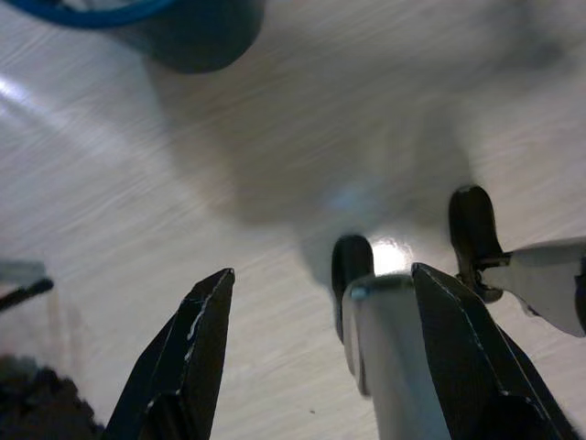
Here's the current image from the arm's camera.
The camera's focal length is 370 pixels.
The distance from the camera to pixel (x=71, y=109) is 59 cm.
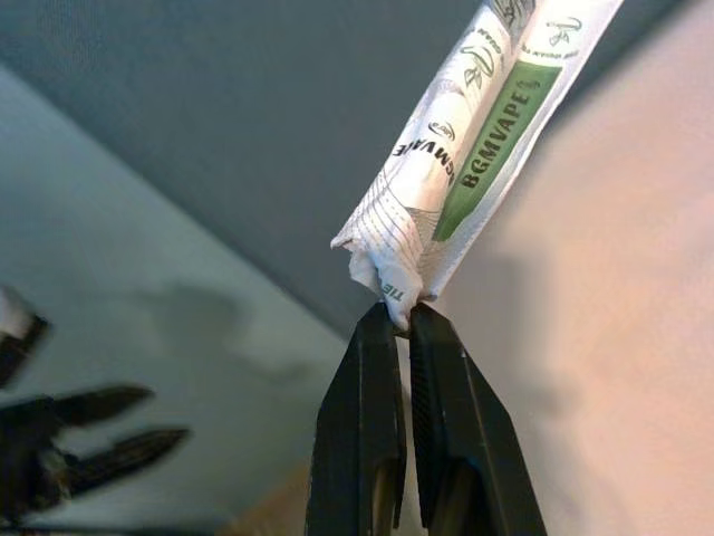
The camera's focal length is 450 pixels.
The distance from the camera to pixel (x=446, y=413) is 7 cm.
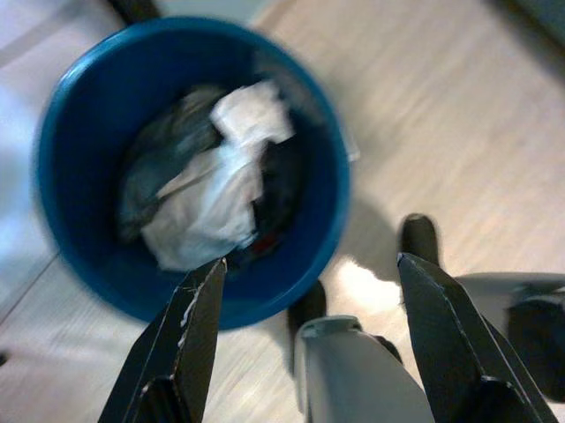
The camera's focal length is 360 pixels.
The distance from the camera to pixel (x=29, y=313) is 63 cm.
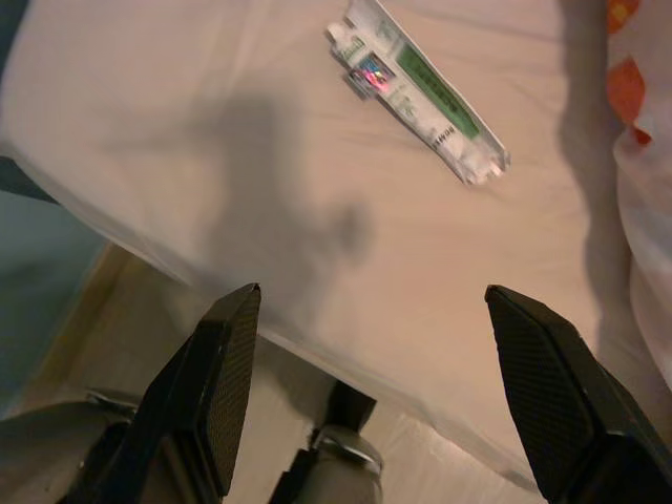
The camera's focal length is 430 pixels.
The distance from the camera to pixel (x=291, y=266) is 23 cm.
